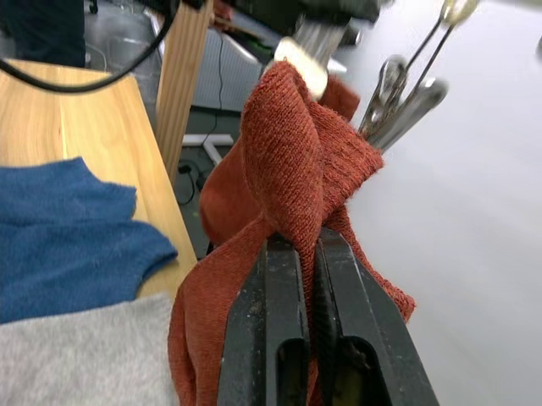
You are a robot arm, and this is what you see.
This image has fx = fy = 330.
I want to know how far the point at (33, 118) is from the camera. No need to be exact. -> approx. 367 millimetres
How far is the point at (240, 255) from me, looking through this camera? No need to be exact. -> approx. 109 millimetres
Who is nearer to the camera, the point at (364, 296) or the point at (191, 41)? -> the point at (364, 296)
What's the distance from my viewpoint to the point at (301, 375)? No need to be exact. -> approx. 62 millimetres
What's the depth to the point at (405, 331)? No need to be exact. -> approx. 63 millimetres
